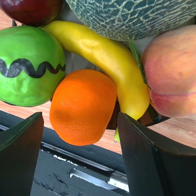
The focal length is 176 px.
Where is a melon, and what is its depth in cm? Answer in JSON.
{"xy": [137, 12], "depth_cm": 10.2}
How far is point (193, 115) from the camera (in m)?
0.131
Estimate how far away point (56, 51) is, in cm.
16.2
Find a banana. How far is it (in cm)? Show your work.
Position in the image: (109, 57)
Endpoints: (67, 21), (148, 105)
Span in the image = √((148 − 67)² + (105 − 21)²) = 117 px
Physical span ≈ 11.9 cm
Depth = focal length × physical span ÷ span in the image = 176 × 11.9 ÷ 117 = 17.9 cm
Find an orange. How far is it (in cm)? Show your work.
Position in the image: (82, 107)
Endpoints: (67, 143), (96, 70)
Span in the image = √((96 − 67)² + (143 − 70)²) = 79 px
Physical span ≈ 7.0 cm
Depth = focal length × physical span ÷ span in the image = 176 × 7.0 ÷ 79 = 15.6 cm
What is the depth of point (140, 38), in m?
0.132
